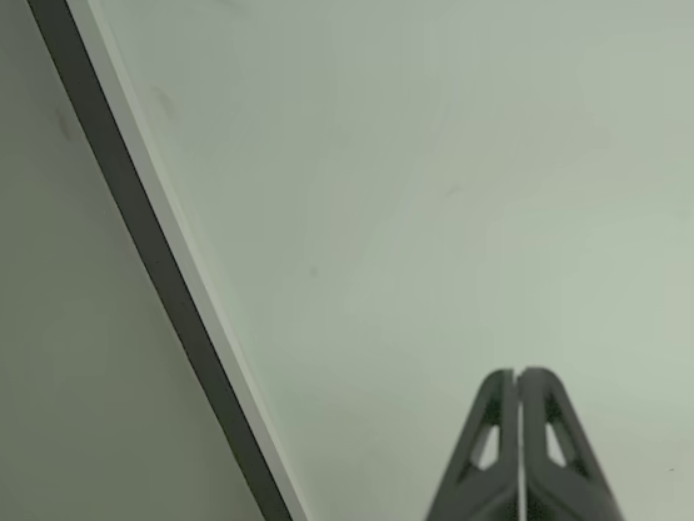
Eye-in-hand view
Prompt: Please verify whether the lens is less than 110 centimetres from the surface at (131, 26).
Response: Yep.

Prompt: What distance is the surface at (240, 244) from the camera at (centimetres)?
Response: 75.0 centimetres.

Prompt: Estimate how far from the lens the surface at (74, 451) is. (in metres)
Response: 0.662 metres.

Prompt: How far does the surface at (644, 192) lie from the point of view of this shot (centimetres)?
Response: 58.2 centimetres.

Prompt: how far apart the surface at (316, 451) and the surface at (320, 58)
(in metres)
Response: 0.507 metres.

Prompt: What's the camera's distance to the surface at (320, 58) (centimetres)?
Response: 63.6 centimetres.

